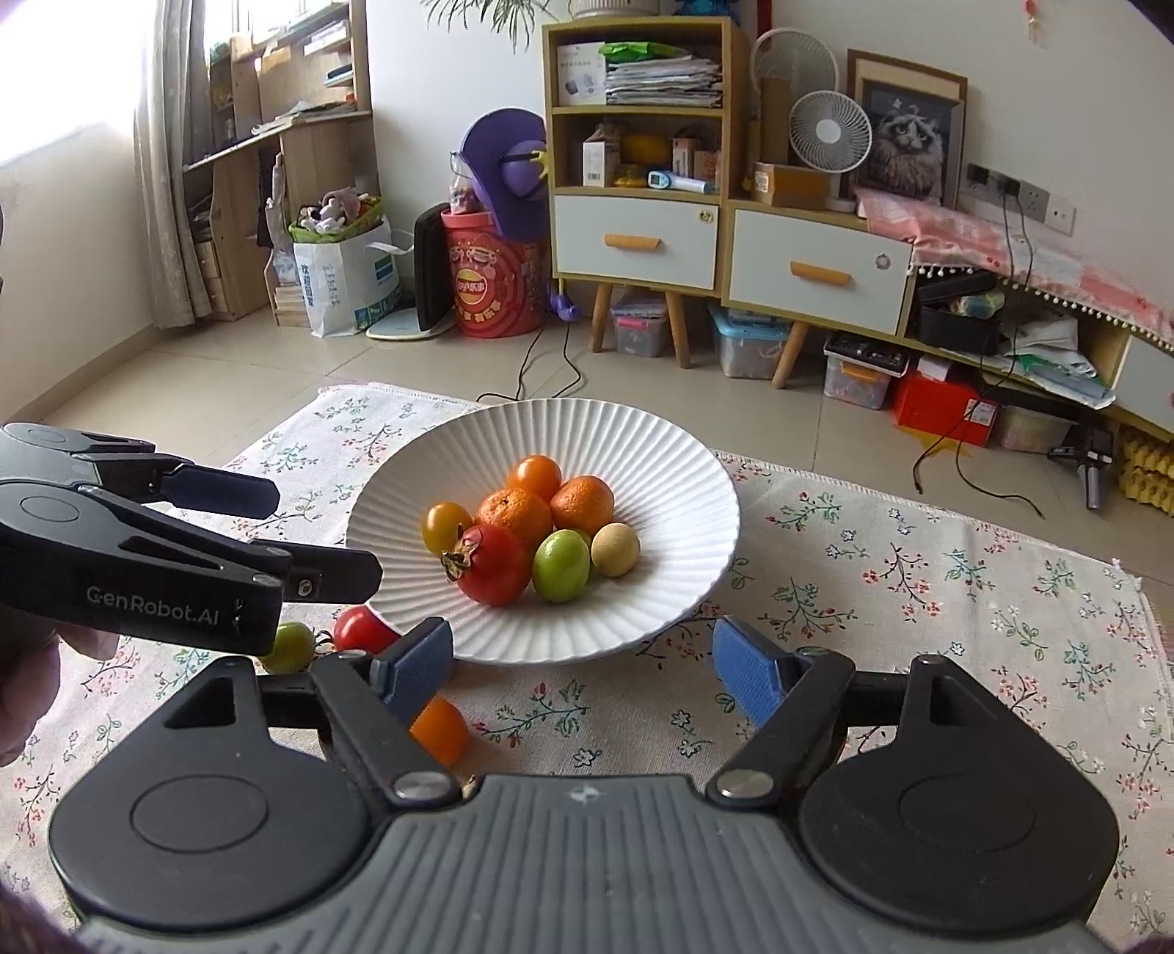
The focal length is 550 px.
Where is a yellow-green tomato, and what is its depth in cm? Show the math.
Position in the image: (564, 558)
Edge pixels: (561, 530), (561, 602)
Span in pixels = 602 − 530 = 72 px
Physical span ≈ 3.4 cm
Distance = focal length × physical span / span in pixels = 550 × 3.4 / 72 = 26.0 cm
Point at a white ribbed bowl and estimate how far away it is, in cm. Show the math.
Position in the image: (674, 492)
Edge pixels: (347, 543), (739, 519)
Span in pixels = √((739 − 347)² + (543 − 519)²) = 393 px
Physical span ≈ 20.4 cm
Distance = focal length × physical span / span in pixels = 550 × 20.4 / 393 = 28.5 cm
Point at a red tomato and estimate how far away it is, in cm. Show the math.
Position in the image: (486, 561)
Edge pixels: (462, 536), (520, 594)
Span in pixels = √((520 − 462)² + (594 − 536)²) = 82 px
Physical span ≈ 3.8 cm
Distance = focal length × physical span / span in pixels = 550 × 3.8 / 82 = 25.5 cm
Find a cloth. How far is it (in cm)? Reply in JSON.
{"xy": [878, 577], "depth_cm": 29.2}
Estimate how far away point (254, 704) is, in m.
0.07
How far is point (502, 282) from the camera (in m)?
1.30
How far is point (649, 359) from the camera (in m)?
1.26
